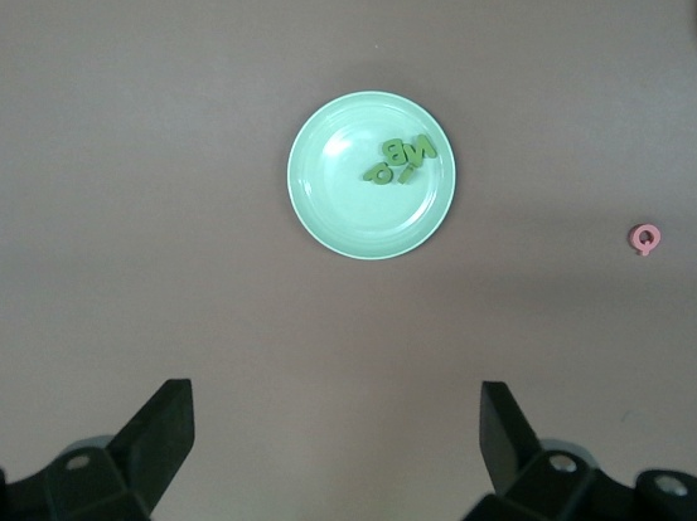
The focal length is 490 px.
Would moving the gripper 8 inches in its pointing direction leave it still before the plate at (356, 205)? Answer in JSON.
Answer:
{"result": true}
